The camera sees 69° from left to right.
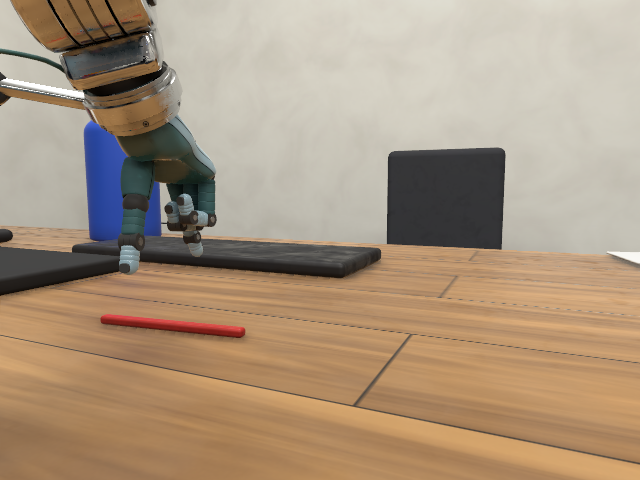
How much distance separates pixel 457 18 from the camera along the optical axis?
2665 mm

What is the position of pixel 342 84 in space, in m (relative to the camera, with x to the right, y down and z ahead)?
(0.145, -1.003, 2.986)

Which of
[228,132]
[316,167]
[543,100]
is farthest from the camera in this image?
[228,132]

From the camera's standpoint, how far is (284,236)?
3275mm

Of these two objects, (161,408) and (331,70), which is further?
(331,70)

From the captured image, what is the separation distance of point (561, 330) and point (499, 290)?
15.4 centimetres

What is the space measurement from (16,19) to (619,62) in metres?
3.47

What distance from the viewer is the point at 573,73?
8.068 feet

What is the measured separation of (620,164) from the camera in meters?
2.42

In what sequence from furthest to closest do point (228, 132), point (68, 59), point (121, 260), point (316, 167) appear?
point (228, 132) → point (316, 167) → point (121, 260) → point (68, 59)

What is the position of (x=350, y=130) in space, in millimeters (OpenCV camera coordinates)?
(197, -709, 2996)

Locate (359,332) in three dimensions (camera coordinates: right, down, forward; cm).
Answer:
(3.3, 7.8, 38.9)

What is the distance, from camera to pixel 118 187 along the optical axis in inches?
40.30

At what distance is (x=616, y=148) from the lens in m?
2.42

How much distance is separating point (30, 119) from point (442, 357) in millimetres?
3379

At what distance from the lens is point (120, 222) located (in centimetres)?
103.2

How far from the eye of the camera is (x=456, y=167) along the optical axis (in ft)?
6.20

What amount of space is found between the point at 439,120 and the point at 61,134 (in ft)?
8.24

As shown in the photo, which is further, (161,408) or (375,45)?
(375,45)

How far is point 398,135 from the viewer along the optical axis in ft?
9.42

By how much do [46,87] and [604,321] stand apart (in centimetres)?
48.7

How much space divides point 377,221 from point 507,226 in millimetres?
779
